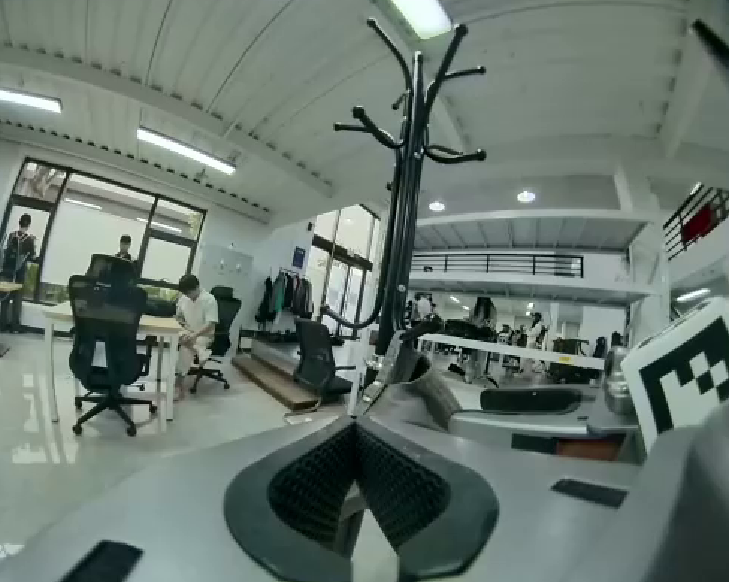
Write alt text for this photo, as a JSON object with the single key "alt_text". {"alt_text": "Wide-angle view from a gripper of a bright indoor workspace, with a black coat stand in front, office chairs and a person seated at a table on the left, and a railed upper level in the background."}
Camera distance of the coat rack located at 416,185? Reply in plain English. 0.38 m from the camera.
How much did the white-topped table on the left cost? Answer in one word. Unknown
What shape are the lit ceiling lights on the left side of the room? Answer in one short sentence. They are long, thin rectangles.
